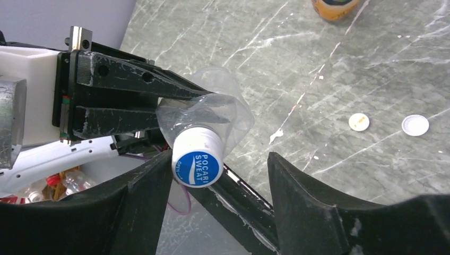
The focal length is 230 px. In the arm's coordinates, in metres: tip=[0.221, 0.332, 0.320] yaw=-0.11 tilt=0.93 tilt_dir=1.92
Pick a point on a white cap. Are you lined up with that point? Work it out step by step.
White cap: pixel (197, 153)
Where the gripper would land, going straight down: (220, 155)
Gap right in the picture ≈ 0.002 m
Gap up in the picture ≈ 0.005 m
Picture right, in the arm's axes = (cos(yaw), sin(yaw)) = (cos(-0.11), sin(-0.11)) = (0.994, -0.110)
Picture up, in the arm's axes = (-sin(yaw), cos(yaw)) = (0.110, 0.994)
Move = gap right × picture right + gap up × picture up = 0.002 × (0.994, -0.110) + 0.005 × (0.110, 0.994) = (0.003, 0.005) m
Goal = tip + move = (0.221, 0.332) + (0.003, 0.005) = (0.224, 0.337) m
Length of the move = √(0.003² + 0.005²) = 0.006 m
Lined up (within 0.02 m)? 0.006 < 0.02, so yes
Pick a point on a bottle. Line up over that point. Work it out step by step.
Bottle: pixel (205, 123)
Where the gripper would land, going straight down: (220, 155)
Gap right in the picture ≈ -0.013 m
Gap up in the picture ≈ 0.021 m
Picture right, in the arm's axes = (cos(yaw), sin(yaw)) = (cos(-0.11), sin(-0.11)) = (0.994, -0.110)
Picture up, in the arm's axes = (-sin(yaw), cos(yaw)) = (0.110, 0.994)
Move = gap right × picture right + gap up × picture up = -0.013 × (0.994, -0.110) + 0.021 × (0.110, 0.994) = (-0.011, 0.022) m
Goal = tip + move = (0.221, 0.332) + (-0.011, 0.022) = (0.210, 0.354) m
Length of the move = √((-0.011)² + 0.022²) = 0.025 m
Lined up before moving (within 0.02 m)? 0.025 ≥ 0.02, so no
